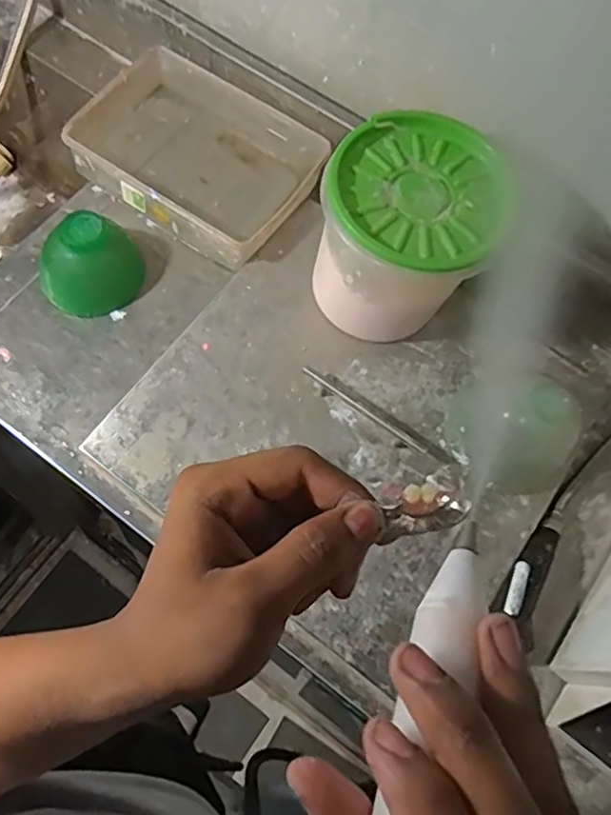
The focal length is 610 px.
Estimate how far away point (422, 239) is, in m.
0.569
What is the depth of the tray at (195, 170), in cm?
76.2
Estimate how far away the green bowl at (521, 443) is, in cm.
61.5
